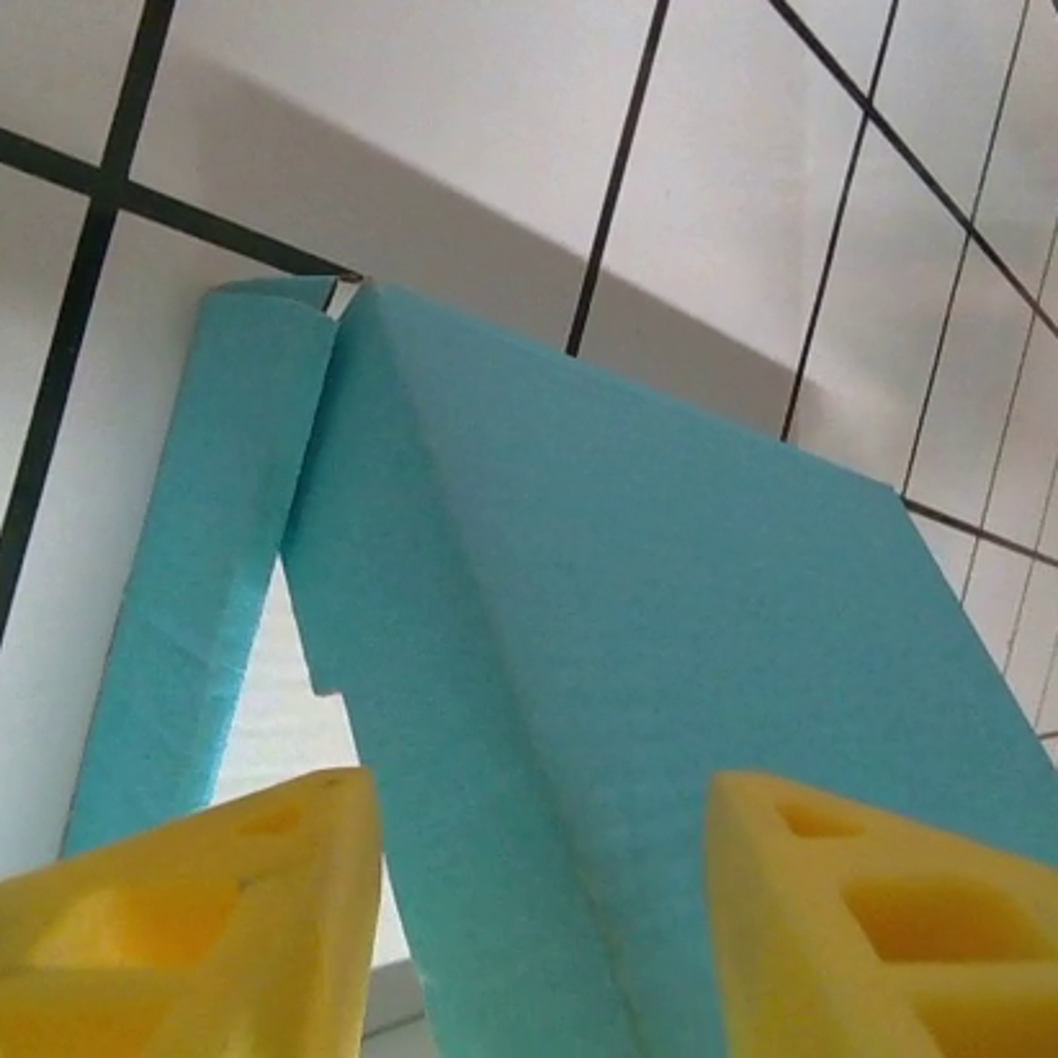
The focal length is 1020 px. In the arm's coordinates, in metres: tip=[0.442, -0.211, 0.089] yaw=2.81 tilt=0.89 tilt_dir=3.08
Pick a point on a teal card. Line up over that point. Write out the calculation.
Teal card: pixel (683, 647)
Spot straight below the gripper: (161, 626)
Offset right in the image ≈ 0.053 m
Offset up in the image ≈ -0.007 m
Image right, in the arm's axes = (cos(yaw), sin(yaw)) = (cos(2.81), sin(2.81)) = (-0.946, 0.326)
Image up, in the arm's axes = (-sin(yaw), cos(yaw)) = (-0.326, -0.946)
Move = offset right × image right + offset up × image up = 0.053 × (-0.946, 0.326) + (-0.007) × (-0.326, -0.946) = (-0.048, 0.024) m
New position = tip + move = (0.442, -0.211) + (-0.048, 0.024) = (0.394, -0.187) m
Distance to move = √((-0.048)² + 0.024²) = 0.054 m
Already lined up (within 0.02 m)? 0.054 ≥ 0.02, so no
